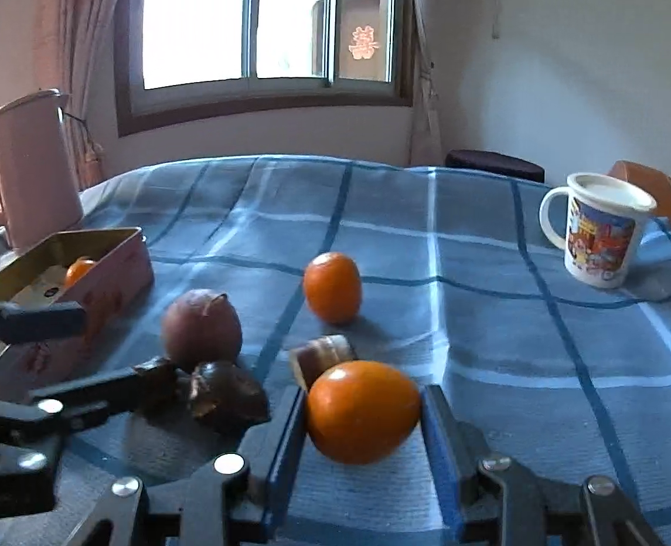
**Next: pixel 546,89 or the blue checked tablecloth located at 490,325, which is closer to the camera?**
The blue checked tablecloth located at 490,325

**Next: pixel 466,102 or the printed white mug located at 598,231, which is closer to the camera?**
The printed white mug located at 598,231

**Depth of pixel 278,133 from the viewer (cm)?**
~157.4 cm

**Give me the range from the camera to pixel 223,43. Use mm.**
~1283 mm

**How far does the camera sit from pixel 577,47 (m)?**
~1.556 m

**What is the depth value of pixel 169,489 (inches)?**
~2.6 in

